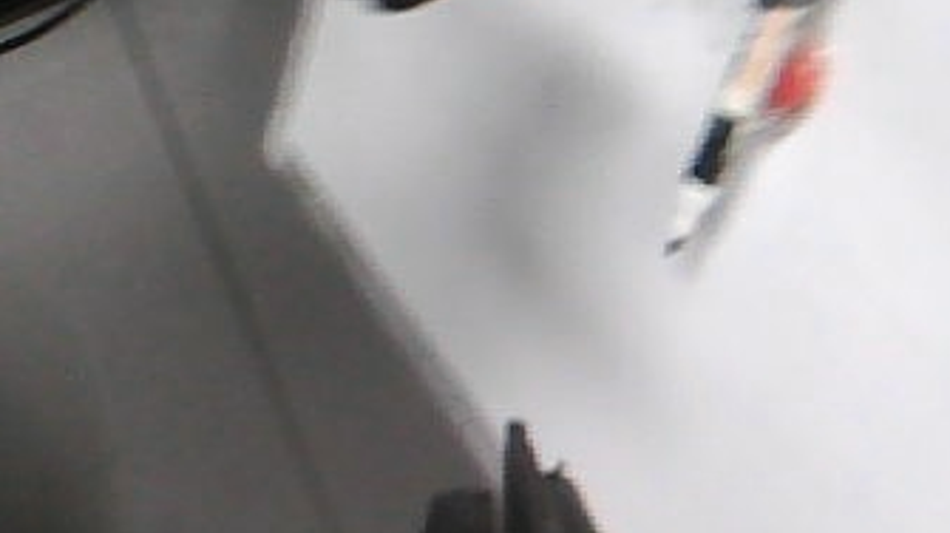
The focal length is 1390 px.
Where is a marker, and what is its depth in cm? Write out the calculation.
Location: (775, 66)
Edges: (735, 51), (821, 88)
Size in pixels = √((821 - 735)² + (88 - 51)²) = 94 px
Physical size ≈ 3.2 cm
Distance from the camera = focal length · physical size / size in pixels = 1390 · 3.2 / 94 = 47.3 cm
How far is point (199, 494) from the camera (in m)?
1.067
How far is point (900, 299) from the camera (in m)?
0.450
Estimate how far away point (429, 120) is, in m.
0.675
